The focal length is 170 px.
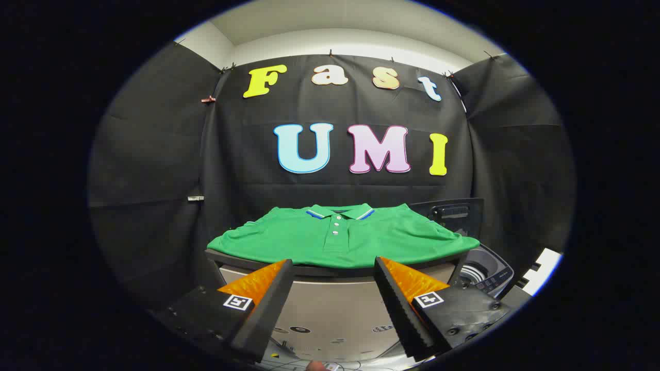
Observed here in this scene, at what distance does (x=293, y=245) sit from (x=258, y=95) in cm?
105.9

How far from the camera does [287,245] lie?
0.224 metres

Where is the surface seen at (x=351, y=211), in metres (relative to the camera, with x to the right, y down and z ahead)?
(0.043, 0.049, 0.384)

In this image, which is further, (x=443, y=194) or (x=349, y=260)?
(x=443, y=194)

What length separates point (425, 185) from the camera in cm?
92.5

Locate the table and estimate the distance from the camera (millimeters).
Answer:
(335,271), 188 millimeters

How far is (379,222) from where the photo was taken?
0.999 ft

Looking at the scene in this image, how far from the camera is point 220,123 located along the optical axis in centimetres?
79.8

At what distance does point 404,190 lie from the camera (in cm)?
92.3

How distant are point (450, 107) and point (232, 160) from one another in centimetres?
158.2

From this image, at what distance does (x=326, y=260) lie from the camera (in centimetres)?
18.8

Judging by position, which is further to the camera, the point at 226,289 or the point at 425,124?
the point at 425,124

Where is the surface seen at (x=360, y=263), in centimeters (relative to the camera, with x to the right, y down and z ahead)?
(3.2, 9.6, 18.1)

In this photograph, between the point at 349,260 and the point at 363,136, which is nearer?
the point at 349,260

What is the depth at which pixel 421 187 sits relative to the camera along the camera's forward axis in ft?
3.035

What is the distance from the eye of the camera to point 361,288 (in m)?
0.197

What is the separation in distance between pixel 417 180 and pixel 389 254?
2.845ft

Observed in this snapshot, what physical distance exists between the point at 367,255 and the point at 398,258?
0.039 meters
